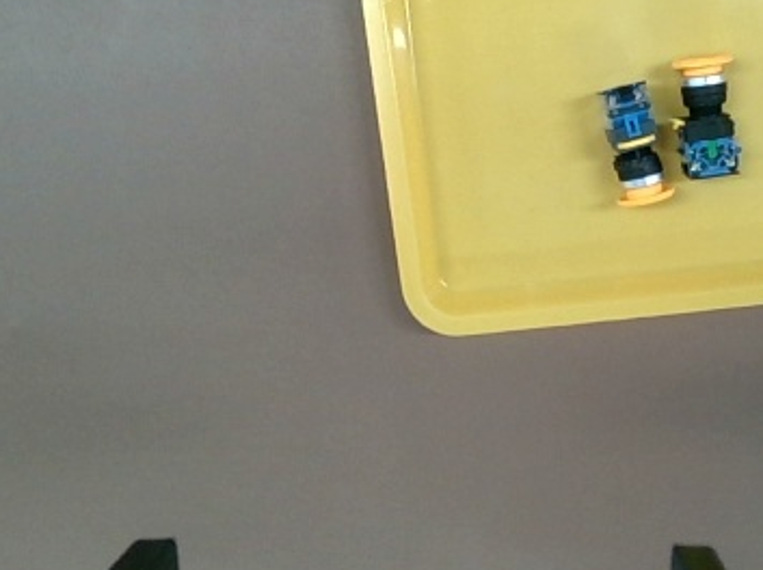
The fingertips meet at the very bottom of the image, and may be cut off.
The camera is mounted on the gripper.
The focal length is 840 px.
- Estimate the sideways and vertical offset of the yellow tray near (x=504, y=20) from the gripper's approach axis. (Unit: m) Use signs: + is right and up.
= [0.026, 0.172]
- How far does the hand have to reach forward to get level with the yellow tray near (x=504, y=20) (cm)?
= 41.3
